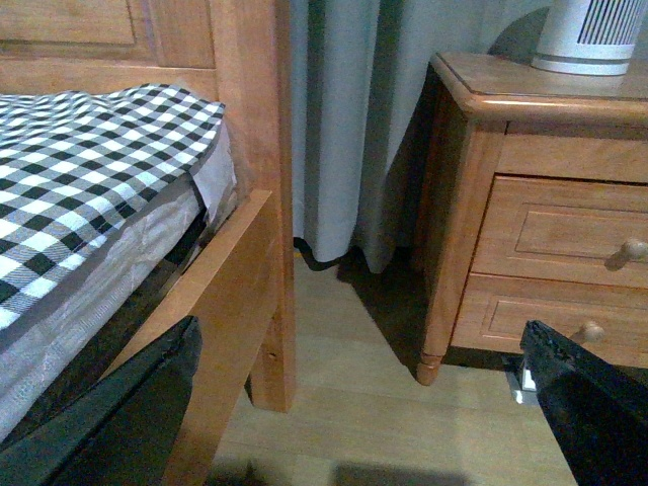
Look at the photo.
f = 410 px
| the checked blanket at x=81, y=171 ahead of fingertips along the gripper's axis | 6.0 in. |
| sideways offset of the checked blanket at x=81, y=171 from fingertips | Left 6.0 in. |
